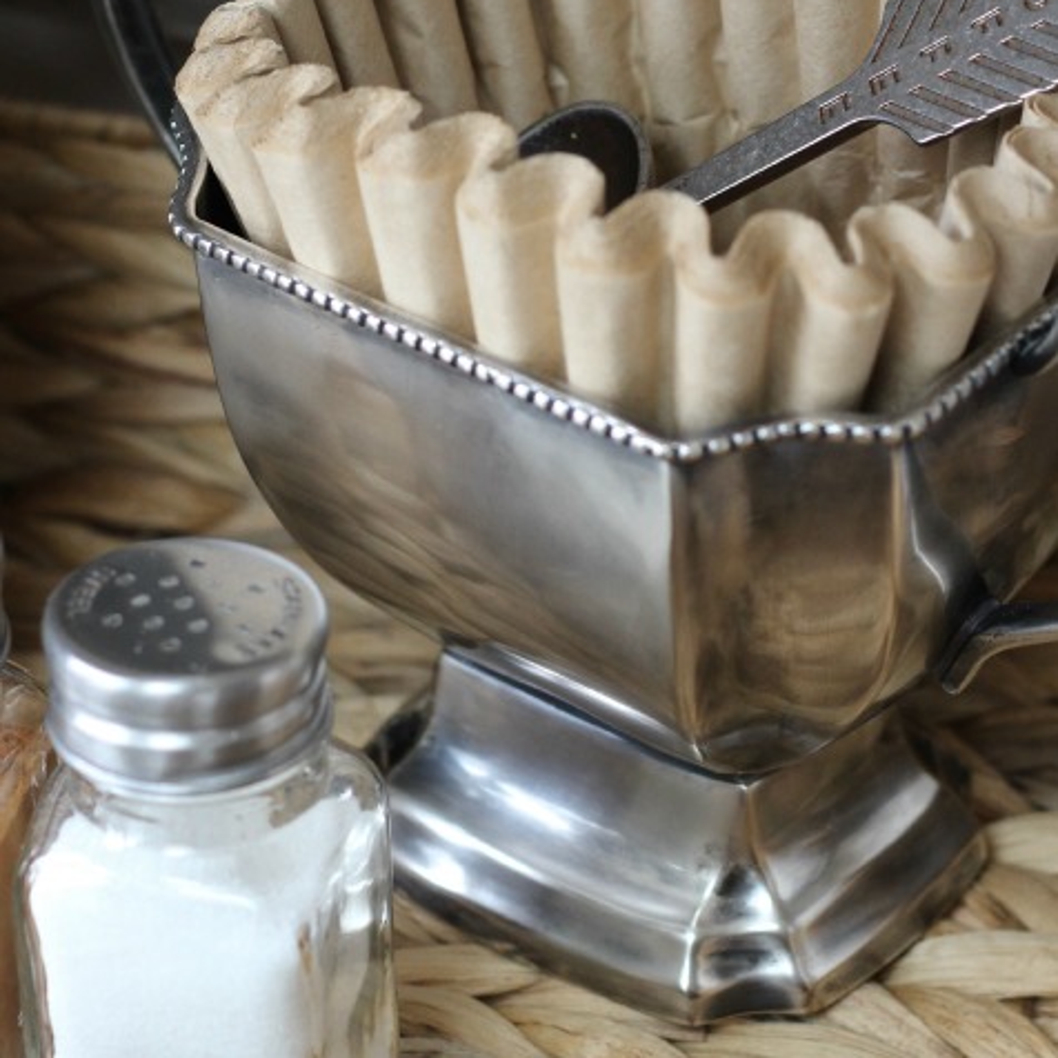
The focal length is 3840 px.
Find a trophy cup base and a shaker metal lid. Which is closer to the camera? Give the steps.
Trophy cup base: at (670, 850), depth ≈ 65.4 cm
Shaker metal lid: at (185, 665), depth ≈ 56.6 cm
Comparison: 56.6 < 65.4
Answer: shaker metal lid
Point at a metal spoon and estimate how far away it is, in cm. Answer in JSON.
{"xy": [934, 45], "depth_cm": 62.8}
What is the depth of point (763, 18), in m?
0.690
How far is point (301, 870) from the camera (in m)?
0.597
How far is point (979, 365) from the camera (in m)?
0.593
